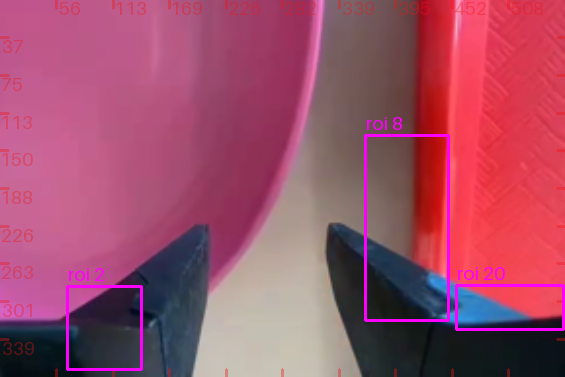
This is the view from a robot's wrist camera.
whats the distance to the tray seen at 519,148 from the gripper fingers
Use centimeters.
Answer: Roughly 8.2 cm.
